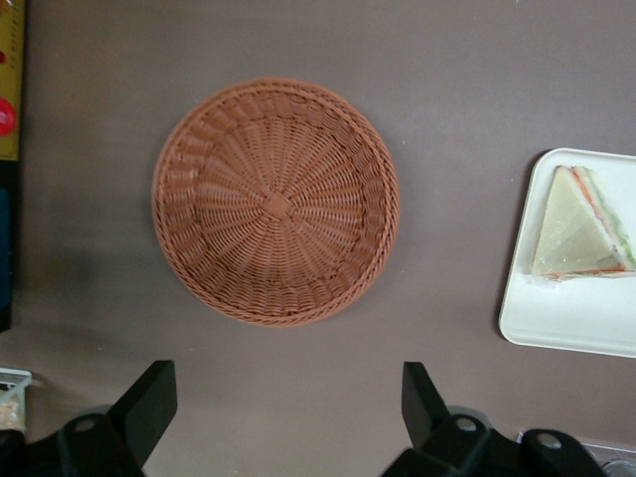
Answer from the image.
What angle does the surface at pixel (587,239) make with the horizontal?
Approx. 72 degrees.

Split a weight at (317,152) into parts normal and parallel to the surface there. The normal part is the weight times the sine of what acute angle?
Approx. 87 degrees.

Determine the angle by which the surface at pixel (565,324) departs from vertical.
Approx. 90 degrees.

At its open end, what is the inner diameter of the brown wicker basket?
Approx. 27.4 cm.

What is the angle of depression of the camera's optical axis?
Approx. 79 degrees.

